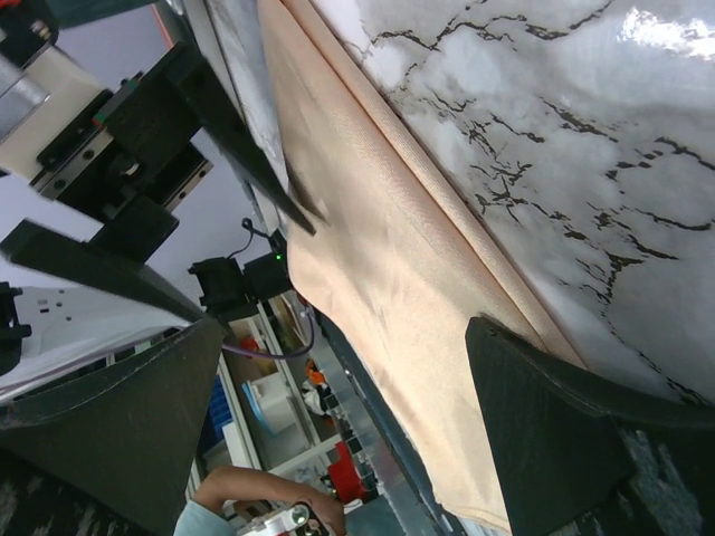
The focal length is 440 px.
the cloth seen at 400,265 forward distance from tips along the gripper's axis (centimeters) = 4.3
L/R of the cloth seen at 400,265 w.r.t. gripper = right
